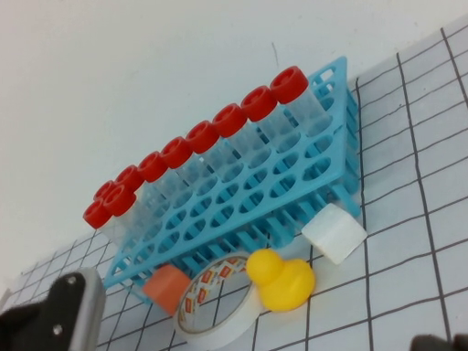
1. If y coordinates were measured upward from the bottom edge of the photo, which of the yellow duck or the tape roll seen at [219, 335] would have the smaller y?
the tape roll
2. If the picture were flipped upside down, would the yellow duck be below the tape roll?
yes
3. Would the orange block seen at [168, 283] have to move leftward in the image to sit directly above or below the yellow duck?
no
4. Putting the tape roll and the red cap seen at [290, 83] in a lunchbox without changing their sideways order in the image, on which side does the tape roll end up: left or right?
left
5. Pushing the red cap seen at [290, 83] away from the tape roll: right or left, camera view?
right
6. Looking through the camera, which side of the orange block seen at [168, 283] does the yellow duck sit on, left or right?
right
